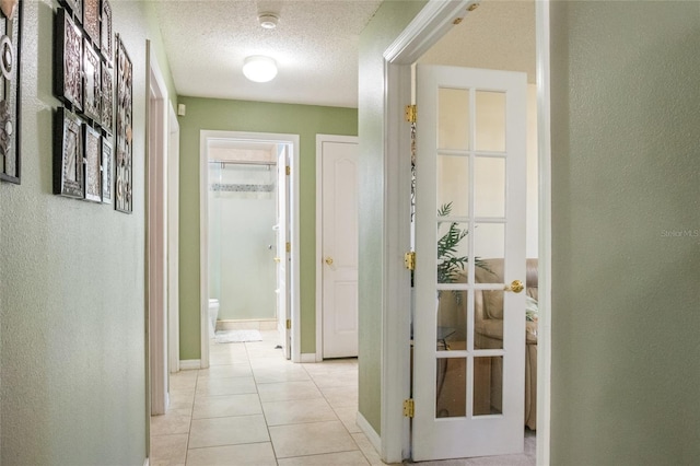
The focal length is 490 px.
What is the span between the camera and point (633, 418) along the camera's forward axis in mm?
1021

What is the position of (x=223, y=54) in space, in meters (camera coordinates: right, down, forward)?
(-0.86, -1.22, 3.34)

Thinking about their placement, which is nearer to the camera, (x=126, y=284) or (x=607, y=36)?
(x=607, y=36)

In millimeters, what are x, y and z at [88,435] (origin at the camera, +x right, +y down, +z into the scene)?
(-716, 555, 1339)

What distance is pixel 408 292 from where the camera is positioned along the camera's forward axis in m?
2.49

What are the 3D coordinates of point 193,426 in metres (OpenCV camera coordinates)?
(-0.96, 1.19, 3.01)

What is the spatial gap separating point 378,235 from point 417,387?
81 centimetres

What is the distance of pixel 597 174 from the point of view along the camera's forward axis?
1121 mm

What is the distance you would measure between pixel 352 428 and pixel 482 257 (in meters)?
1.32

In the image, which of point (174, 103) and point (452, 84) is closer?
point (452, 84)

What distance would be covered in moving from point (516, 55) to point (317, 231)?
2295 millimetres

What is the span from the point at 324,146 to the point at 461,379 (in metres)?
2.76

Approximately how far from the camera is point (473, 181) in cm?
254

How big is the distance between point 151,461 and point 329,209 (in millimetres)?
2693

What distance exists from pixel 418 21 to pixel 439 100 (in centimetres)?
48

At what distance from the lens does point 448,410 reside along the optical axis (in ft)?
8.37

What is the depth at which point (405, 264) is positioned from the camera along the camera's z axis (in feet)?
8.13

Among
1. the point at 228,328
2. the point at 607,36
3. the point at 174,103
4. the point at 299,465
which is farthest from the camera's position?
the point at 228,328

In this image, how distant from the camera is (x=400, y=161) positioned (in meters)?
2.50

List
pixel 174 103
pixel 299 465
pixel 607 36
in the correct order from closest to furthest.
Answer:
pixel 607 36, pixel 299 465, pixel 174 103

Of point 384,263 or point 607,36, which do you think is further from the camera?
point 384,263

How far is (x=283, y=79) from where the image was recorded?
388 cm

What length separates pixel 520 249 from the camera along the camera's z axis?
259cm
